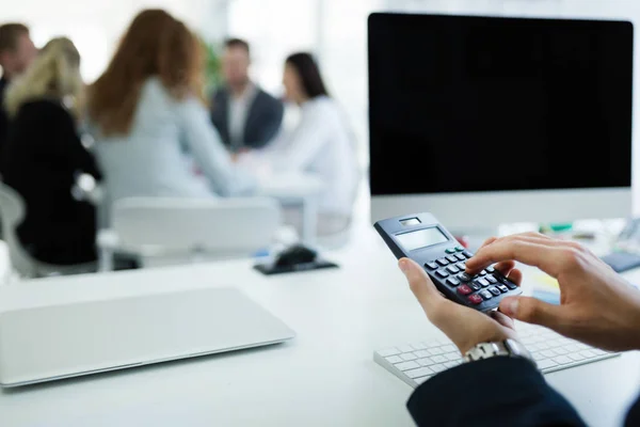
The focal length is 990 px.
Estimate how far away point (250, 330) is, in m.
1.189
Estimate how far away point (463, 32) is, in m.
1.437
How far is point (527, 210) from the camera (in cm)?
149.6
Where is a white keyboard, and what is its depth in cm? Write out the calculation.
Location: (450, 357)
Edge pixels: (376, 361), (617, 354)
Span in pixels = √((617 - 376)² + (361 - 354)²) = 241 px
True span ≈ 27.7 cm
Distance = focal length · true span / span in pixels = 990 · 27.7 / 241 = 113.8 cm
